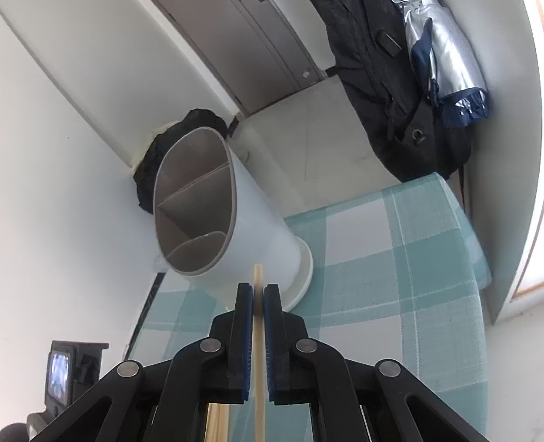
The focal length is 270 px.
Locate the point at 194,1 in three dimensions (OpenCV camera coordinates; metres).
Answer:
(-0.634, -1.879, 1.647)

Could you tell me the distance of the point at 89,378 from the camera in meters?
0.148

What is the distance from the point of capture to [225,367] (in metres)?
0.072

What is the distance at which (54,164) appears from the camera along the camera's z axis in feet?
2.767

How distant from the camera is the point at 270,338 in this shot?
0.276ft

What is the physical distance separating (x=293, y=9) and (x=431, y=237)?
2.235 metres

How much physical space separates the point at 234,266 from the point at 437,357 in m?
0.175

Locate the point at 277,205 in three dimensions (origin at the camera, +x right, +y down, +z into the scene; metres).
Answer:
(0.025, -0.068, 1.167)

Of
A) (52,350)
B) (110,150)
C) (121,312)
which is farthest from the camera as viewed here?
(110,150)

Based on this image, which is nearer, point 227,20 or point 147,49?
point 147,49

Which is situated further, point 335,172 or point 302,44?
point 302,44

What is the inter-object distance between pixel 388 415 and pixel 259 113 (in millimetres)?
2516

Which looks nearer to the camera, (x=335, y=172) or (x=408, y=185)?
(x=408, y=185)

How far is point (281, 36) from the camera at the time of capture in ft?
6.099

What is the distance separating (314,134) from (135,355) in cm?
139.0

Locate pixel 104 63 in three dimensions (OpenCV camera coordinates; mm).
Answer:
(-1004, -964, 1185)

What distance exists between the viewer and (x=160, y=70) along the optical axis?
163.9 cm

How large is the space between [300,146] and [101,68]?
129.5 cm

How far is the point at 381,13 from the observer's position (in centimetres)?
23.5

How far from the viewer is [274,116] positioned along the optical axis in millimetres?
2036

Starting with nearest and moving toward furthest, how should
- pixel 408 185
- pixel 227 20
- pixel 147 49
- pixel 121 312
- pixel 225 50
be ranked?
pixel 408 185 < pixel 121 312 < pixel 147 49 < pixel 227 20 < pixel 225 50

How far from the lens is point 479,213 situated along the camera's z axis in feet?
1.368

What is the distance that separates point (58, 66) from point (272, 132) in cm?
145.7
